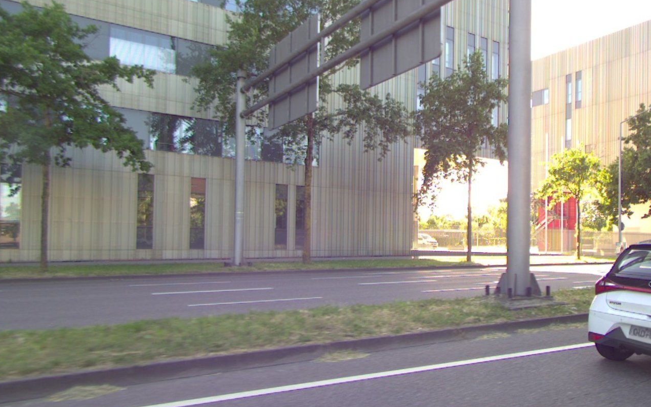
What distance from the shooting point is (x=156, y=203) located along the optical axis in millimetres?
26423

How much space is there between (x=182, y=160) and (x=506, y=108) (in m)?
21.4

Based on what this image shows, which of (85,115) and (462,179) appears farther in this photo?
(462,179)

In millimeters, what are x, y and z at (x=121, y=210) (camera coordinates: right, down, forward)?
(-9981, 355, 25639)

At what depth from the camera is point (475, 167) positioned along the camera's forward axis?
97.3ft

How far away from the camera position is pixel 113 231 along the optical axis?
2540 centimetres

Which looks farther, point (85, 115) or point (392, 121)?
point (392, 121)

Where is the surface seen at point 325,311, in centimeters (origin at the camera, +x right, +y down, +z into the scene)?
(1, 147, 713)

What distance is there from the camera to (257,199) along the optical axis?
29007 mm

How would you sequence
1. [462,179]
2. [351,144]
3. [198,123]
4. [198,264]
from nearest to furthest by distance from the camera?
[198,264], [198,123], [462,179], [351,144]

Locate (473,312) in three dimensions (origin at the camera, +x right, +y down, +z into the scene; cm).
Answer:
(212, 150, 702)

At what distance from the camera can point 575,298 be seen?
15.4ft

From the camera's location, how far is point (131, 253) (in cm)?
2575

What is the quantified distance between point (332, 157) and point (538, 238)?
2022 cm

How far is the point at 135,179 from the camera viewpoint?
25994 millimetres

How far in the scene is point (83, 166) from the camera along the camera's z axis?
2492 cm

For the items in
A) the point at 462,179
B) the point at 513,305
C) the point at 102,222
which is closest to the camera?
the point at 513,305

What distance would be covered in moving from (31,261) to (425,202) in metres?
18.8

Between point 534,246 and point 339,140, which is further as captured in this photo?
point 534,246

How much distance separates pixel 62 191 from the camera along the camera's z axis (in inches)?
963

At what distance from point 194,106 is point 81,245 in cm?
841

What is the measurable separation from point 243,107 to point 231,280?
8261mm

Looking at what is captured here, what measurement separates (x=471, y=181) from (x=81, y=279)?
20148 millimetres
